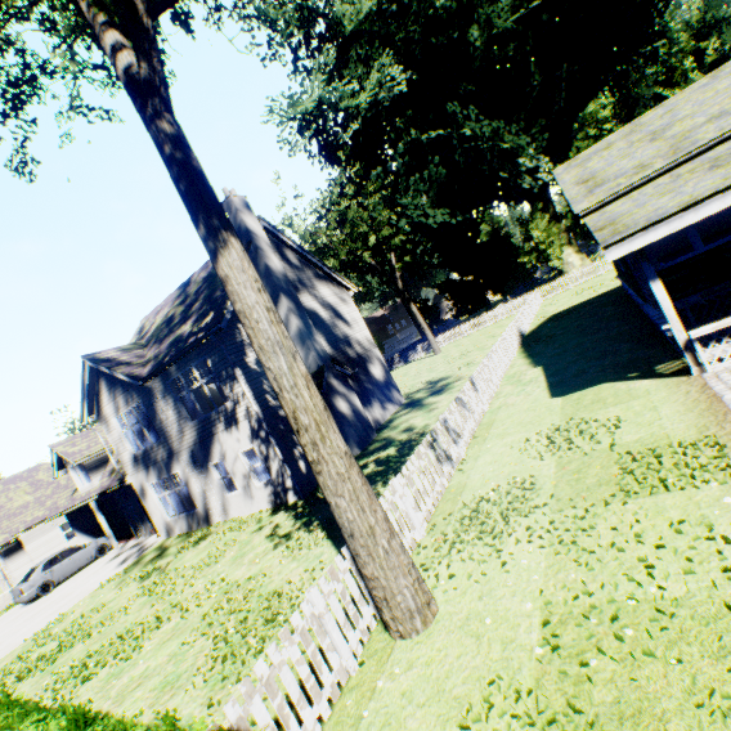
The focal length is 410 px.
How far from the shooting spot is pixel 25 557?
28.5 metres

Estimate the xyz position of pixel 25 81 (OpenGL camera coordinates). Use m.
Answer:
(-7.96, 6.62, -9.30)

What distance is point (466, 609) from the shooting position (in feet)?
19.2

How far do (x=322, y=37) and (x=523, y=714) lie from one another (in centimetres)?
4264

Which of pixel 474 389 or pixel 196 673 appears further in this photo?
pixel 474 389

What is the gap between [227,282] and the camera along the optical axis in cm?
589

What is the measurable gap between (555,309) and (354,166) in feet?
73.1

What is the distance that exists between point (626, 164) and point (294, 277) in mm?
13368

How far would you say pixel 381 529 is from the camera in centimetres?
588

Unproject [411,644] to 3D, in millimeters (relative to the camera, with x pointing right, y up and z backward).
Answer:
(615, -3842, -5704)

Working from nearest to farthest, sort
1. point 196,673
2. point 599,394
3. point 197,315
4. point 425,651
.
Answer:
point 425,651 < point 196,673 < point 599,394 < point 197,315

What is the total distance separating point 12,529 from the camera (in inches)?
1115

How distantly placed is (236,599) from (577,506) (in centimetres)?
782

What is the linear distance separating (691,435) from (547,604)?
424 centimetres

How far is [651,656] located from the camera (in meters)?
4.09

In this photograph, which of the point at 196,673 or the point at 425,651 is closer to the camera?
the point at 425,651

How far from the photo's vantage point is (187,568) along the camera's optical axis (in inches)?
542

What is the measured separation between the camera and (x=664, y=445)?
7.35m

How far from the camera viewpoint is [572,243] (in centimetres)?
4086

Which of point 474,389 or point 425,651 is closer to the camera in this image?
point 425,651

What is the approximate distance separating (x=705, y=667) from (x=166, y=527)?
824 inches

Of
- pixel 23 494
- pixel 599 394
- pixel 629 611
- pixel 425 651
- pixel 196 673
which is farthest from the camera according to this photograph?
pixel 23 494

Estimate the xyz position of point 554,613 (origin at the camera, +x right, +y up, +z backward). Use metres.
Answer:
(2.28, -3.01, -5.10)
